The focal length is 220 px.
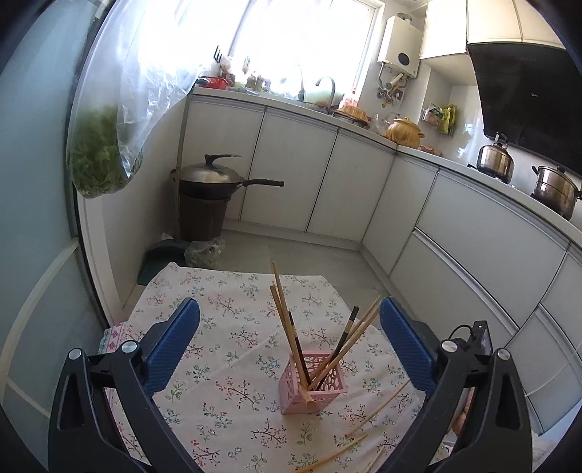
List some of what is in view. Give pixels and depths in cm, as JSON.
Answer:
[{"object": "brown bin", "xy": [202, 218], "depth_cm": 93.6}, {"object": "pink lattice holder", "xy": [312, 382], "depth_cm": 29.9}, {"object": "flowered tablecloth", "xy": [226, 364], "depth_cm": 34.3}]

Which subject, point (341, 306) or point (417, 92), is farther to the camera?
point (417, 92)

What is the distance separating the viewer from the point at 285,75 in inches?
55.05

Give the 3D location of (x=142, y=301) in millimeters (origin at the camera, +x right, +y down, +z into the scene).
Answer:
(-334, 141, 407)

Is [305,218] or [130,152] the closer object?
[130,152]

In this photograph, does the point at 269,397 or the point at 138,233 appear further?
the point at 138,233

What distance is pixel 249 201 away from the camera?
122.4 centimetres

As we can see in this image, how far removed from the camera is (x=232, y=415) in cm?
26.1

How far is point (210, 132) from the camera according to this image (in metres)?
0.996

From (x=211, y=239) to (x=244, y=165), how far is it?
42.2 cm

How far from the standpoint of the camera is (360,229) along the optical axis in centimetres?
143.5

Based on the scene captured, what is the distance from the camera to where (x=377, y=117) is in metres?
1.445

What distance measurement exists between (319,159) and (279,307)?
1.026 metres

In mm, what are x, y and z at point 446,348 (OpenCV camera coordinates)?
(58, 41, 61)

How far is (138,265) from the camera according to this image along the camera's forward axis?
740 mm

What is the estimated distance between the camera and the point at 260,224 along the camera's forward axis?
131.3 centimetres

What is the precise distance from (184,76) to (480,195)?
0.977 meters

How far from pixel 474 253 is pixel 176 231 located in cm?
123.9
